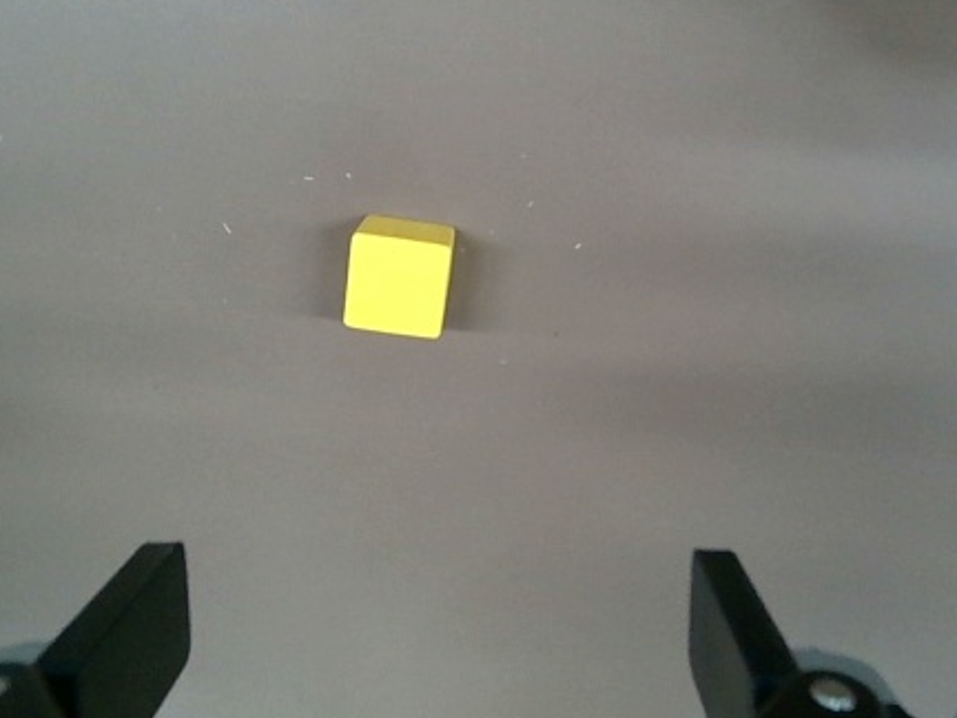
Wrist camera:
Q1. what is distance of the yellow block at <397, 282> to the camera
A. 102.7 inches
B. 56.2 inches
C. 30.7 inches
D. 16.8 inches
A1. D

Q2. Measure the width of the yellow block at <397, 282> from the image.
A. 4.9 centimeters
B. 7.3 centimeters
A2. A

